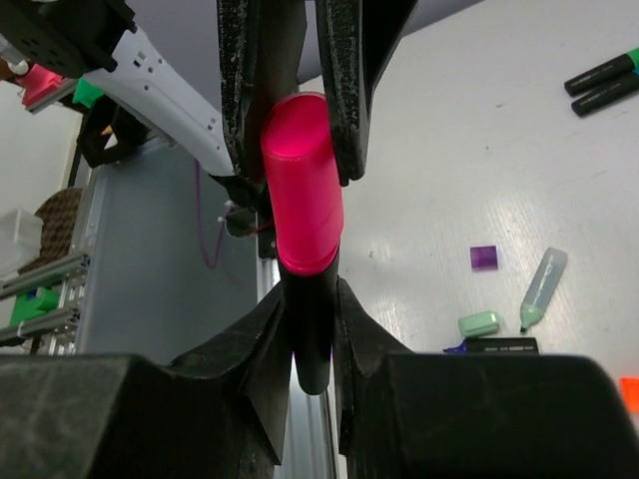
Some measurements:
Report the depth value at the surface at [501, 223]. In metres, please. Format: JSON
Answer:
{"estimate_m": 0.492}
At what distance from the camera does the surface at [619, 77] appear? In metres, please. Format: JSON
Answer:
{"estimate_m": 0.493}
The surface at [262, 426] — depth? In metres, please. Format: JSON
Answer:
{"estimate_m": 0.072}
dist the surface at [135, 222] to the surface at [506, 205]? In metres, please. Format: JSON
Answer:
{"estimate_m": 0.706}
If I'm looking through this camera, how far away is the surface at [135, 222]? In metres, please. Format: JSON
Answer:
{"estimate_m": 0.816}
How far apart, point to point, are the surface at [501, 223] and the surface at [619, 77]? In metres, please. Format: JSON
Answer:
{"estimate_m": 0.240}
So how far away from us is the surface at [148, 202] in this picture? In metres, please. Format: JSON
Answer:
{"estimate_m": 0.822}
